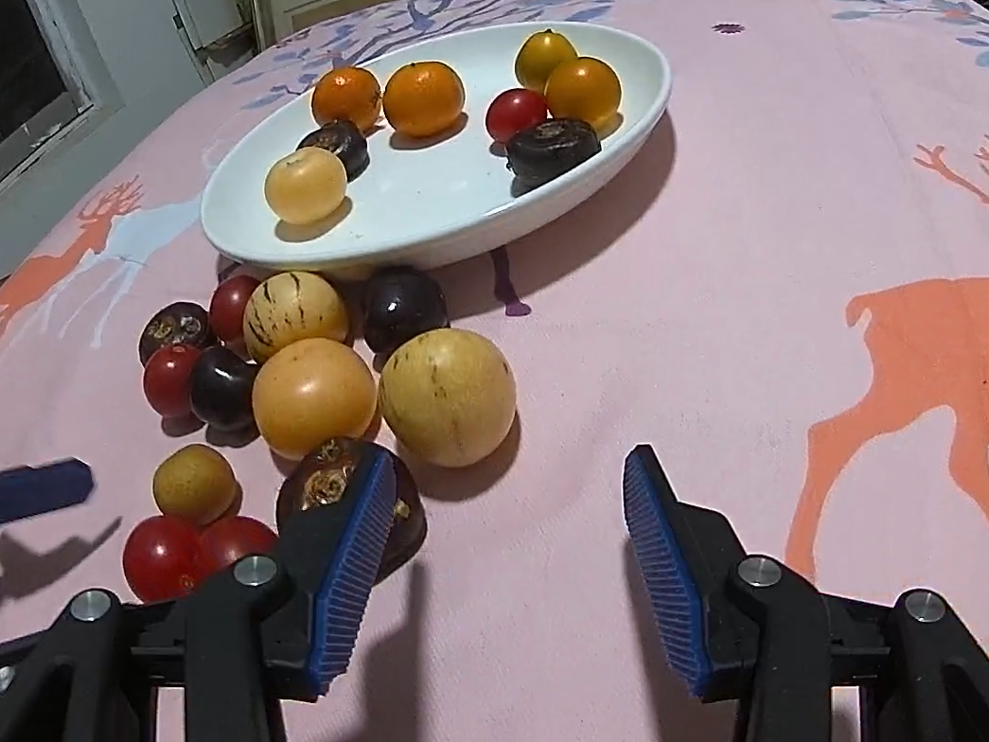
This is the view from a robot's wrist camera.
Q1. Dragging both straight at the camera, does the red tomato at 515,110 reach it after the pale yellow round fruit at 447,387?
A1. yes

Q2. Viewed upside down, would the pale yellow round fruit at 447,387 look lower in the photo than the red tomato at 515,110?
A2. no

